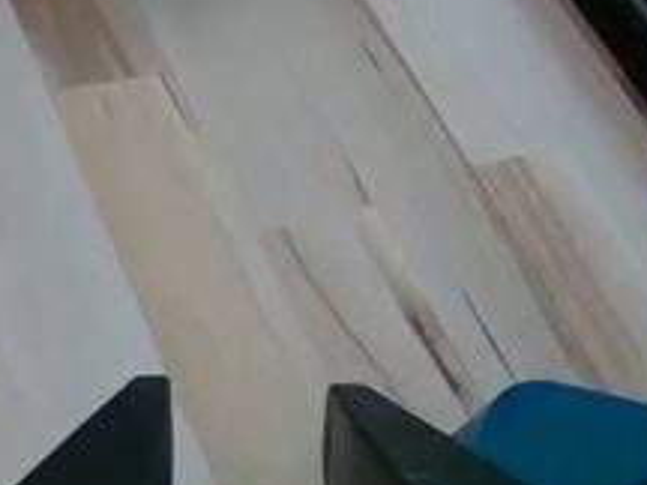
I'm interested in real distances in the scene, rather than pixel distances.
Operator: need distance the spot at (94, 139) to the spot at (477, 363)
Robot: Around 0.131 meters
Operator: Give me the depth of the spot at (94, 139).
Robot: Around 0.285 meters
Operator: Does the spot at (597, 381) lie beyond 0.68 meters of the camera?
Robot: No
Operator: Can you tell how far the spot at (429, 360) is from the camera?
Robot: Around 0.291 meters
Operator: From where this photo was taken, how far away is the spot at (546, 67)?
Robot: Around 0.387 meters
Operator: camera to the spot at (310, 318) distance pls
Robot: Around 0.282 meters
